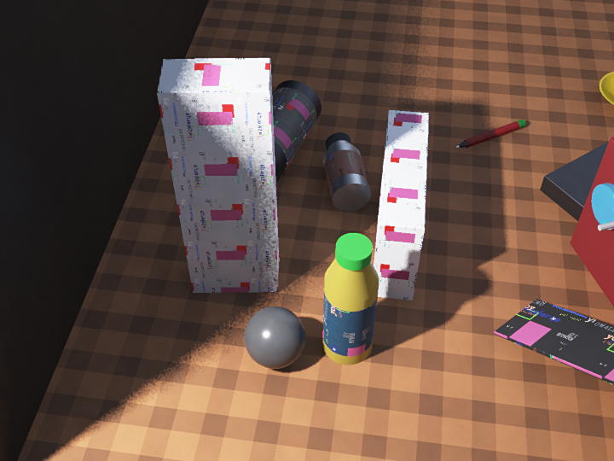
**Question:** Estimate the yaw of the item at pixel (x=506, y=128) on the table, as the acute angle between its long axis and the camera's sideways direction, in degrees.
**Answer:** 26°

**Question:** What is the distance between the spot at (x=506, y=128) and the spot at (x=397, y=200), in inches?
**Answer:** 11.2 inches

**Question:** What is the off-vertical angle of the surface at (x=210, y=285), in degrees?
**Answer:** 0°

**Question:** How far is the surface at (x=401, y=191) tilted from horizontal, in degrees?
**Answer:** 0°

